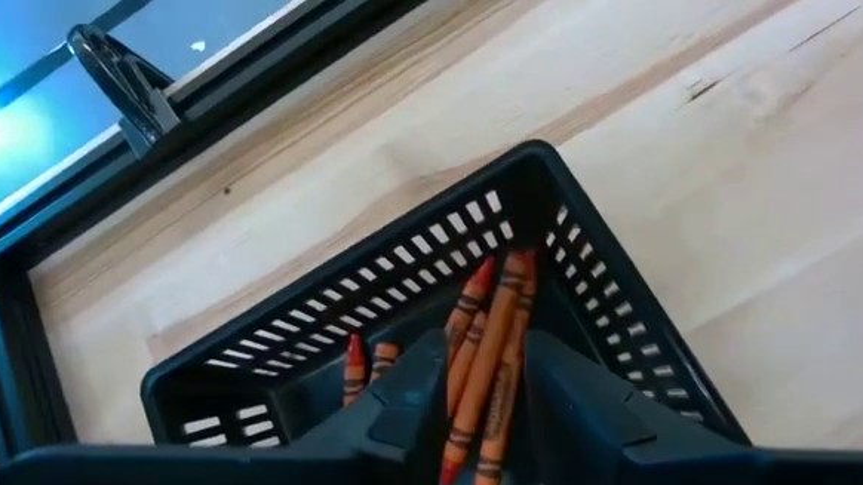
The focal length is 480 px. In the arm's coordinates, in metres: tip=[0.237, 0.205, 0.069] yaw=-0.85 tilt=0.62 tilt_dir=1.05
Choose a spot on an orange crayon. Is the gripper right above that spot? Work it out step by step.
Orange crayon: pixel (491, 387)
Where the gripper would land: (516, 365)
Gap right in the image ≈ -0.009 m
Gap up in the image ≈ -0.008 m
Image right, in the arm's axes = (cos(yaw), sin(yaw)) = (cos(-0.85), sin(-0.85)) = (0.660, -0.751)
Image up, in the arm's axes = (-sin(yaw), cos(yaw)) = (0.751, 0.660)
Move = gap right · image right + gap up · image up = -0.009 · (0.660, -0.751) + (-0.008) · (0.751, 0.660) = (-0.012, 0.001) m
Goal = tip + move = (0.237, 0.205) + (-0.012, 0.001) = (0.225, 0.206) m
Distance to move = √((-0.012)² + 0.001²) = 0.012 m
Lined up (within 0.02 m)? 0.012 < 0.02, so yes
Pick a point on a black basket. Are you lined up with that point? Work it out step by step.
Black basket: pixel (592, 252)
Where the gripper would land: (516, 365)
Gap right in the image ≈ 0.026 m
Gap up in the image ≈ 0.033 m
Image right, in the arm's axes = (cos(yaw), sin(yaw)) = (cos(-0.85), sin(-0.85)) = (0.660, -0.751)
Image up, in the arm's axes = (-sin(yaw), cos(yaw)) = (0.751, 0.660)
Move = gap right · image right + gap up · image up = 0.026 · (0.660, -0.751) + 0.033 · (0.751, 0.660) = (0.042, 0.002) m
Goal = tip + move = (0.237, 0.205) + (0.042, 0.002) = (0.279, 0.207) m
Distance to move = √(0.042² + 0.002²) = 0.042 m
Lined up (within 0.02 m)? 0.042 ≥ 0.02, so no
